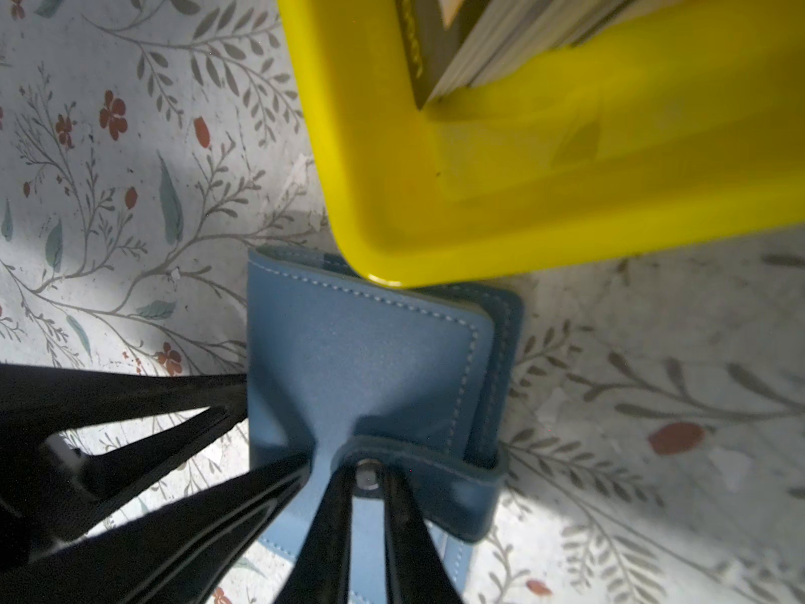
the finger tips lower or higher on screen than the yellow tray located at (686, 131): Lower.
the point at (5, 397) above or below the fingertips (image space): Above.
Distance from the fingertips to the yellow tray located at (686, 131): 105 millimetres.
